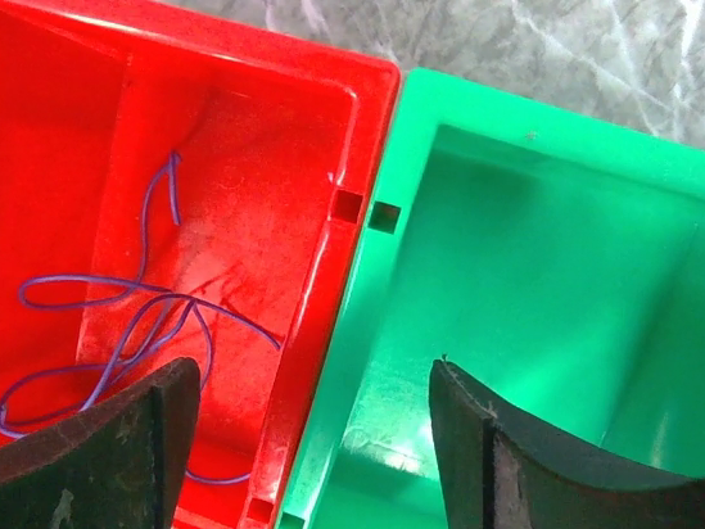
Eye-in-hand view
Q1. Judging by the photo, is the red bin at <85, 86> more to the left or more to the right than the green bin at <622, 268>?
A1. left

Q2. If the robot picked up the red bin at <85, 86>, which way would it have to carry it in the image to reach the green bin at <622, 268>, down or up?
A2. down

